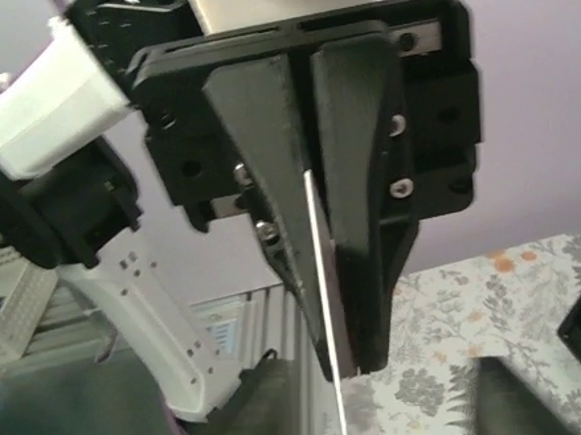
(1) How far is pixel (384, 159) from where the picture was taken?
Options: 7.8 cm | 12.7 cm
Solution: 12.7 cm
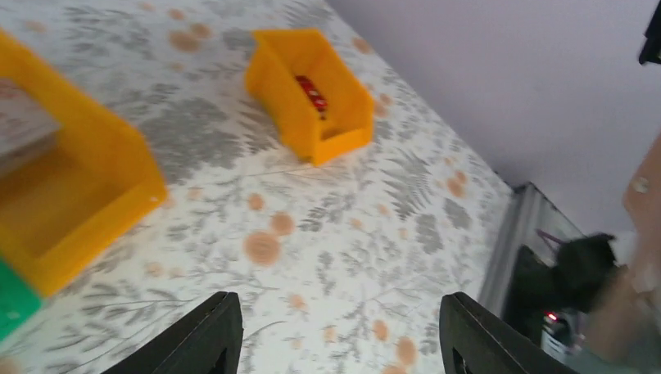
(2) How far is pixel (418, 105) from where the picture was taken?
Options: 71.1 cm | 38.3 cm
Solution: 71.1 cm
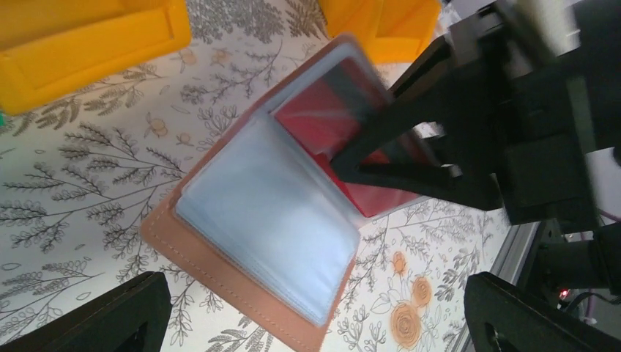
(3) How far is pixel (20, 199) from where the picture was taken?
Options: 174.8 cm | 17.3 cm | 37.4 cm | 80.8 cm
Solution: 17.3 cm
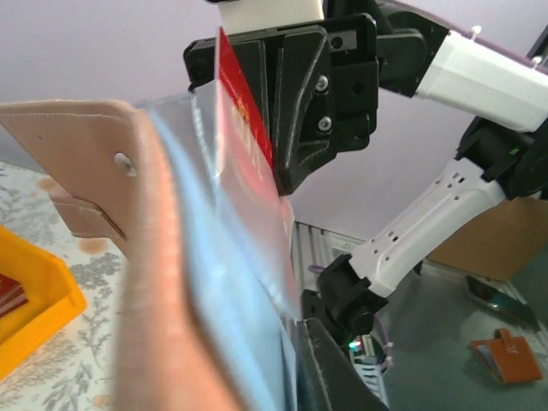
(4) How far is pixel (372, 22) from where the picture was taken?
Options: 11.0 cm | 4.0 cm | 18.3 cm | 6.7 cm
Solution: 18.3 cm
